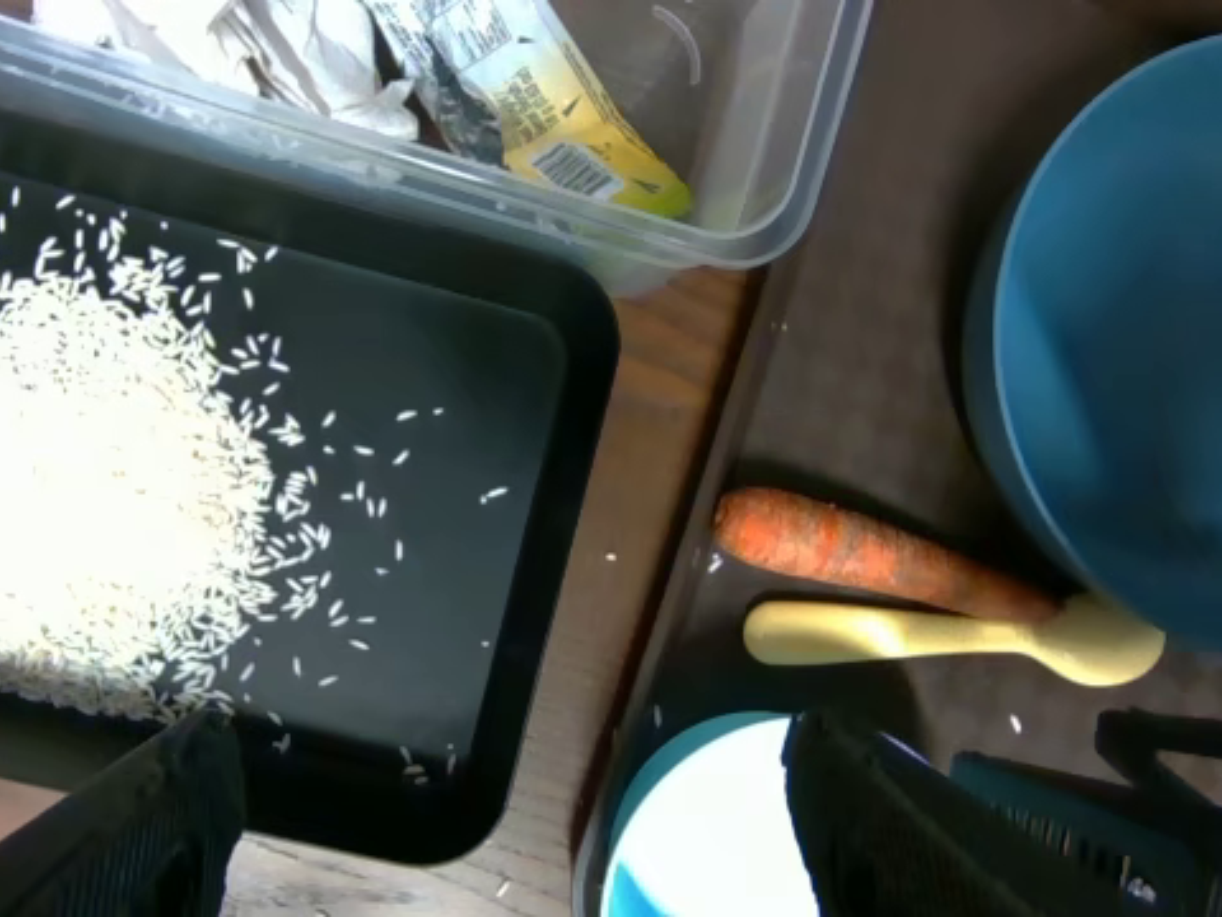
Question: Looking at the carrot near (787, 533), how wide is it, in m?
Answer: 0.02 meters, roughly.

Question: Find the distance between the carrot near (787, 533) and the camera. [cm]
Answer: It's 27 centimeters away.

